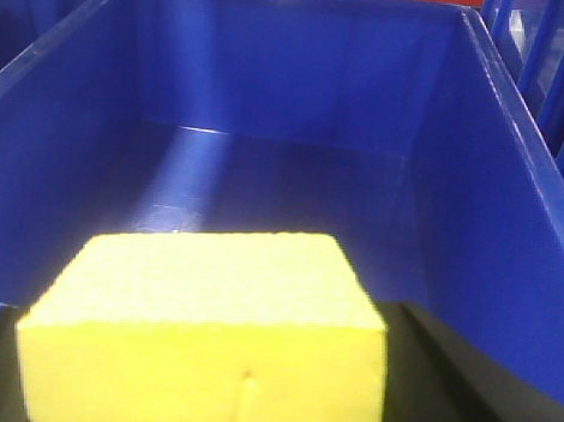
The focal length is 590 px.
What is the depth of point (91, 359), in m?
0.07
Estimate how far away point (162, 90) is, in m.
0.68
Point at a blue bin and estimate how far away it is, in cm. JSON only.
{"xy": [154, 113], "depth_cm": 69.3}
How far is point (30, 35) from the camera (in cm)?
54.7
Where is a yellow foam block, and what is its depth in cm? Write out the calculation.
Pixel: (191, 361)
Edges: (21, 362), (384, 362)
Size in the image = 384 − 21 = 363 px
Physical size ≈ 4.7 cm
Depth = focal length × physical size / size in the image = 590 × 4.7 / 363 = 7.6 cm
